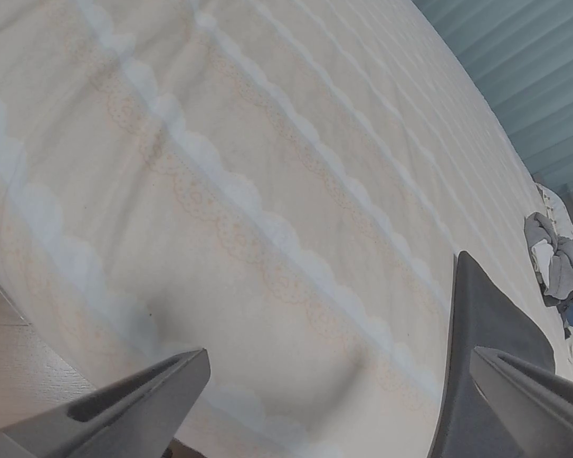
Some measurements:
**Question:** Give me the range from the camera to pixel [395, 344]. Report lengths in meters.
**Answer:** around 0.157 m

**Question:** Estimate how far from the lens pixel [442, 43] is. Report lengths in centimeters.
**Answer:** around 82.6 cm

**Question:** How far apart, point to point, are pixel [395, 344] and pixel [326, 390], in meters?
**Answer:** around 0.059 m

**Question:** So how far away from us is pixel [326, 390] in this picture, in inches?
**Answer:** around 4.9 in

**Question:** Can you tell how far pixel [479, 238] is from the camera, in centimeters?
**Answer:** around 29.9 cm

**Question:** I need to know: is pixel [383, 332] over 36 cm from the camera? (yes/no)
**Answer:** no

